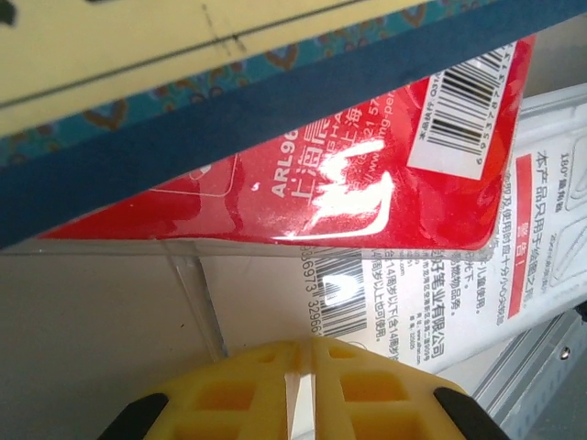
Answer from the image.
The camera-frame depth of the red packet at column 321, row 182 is 6.5 cm.
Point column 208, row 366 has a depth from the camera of 7.4 cm.
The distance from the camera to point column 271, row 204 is 6.2 cm.
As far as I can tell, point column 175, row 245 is 6.2 cm from the camera.
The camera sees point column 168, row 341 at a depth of 7.2 cm.
